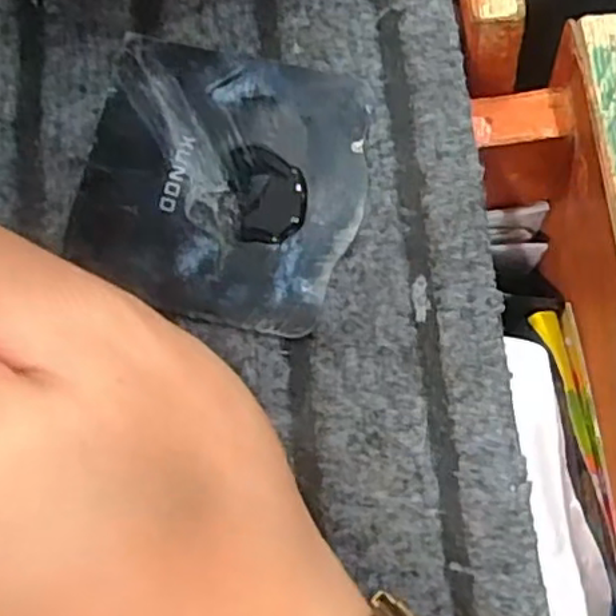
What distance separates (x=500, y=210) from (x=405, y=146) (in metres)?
0.089

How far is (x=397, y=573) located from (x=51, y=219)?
135mm

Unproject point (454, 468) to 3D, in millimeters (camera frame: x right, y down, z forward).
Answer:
(38, 41, 193)

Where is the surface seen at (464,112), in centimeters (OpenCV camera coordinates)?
(4.5, -5.7, 21.1)

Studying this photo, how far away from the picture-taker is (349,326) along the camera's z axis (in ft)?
0.670

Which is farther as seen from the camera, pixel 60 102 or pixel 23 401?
pixel 60 102

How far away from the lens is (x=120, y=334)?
0.471 ft

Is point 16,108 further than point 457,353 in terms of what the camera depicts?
Yes

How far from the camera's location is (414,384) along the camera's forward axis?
0.199m

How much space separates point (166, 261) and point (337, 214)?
0.048 meters

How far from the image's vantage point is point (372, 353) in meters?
0.202

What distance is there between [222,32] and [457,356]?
4.68 inches

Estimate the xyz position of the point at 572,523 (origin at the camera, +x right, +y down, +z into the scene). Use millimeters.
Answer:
(90, 73, 250)

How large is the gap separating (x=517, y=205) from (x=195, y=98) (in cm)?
13.6

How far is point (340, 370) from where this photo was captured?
202 mm

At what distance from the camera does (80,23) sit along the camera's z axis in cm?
23.4

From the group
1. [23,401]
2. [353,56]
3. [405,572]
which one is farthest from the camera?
[353,56]

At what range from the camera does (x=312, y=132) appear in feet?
0.703

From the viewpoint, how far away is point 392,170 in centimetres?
21.1

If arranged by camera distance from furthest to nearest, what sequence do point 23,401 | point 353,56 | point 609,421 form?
point 609,421 → point 353,56 → point 23,401

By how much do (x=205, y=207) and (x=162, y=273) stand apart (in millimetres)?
21

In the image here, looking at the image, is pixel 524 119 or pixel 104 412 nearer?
pixel 104 412

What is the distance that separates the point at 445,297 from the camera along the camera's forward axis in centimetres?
20.1
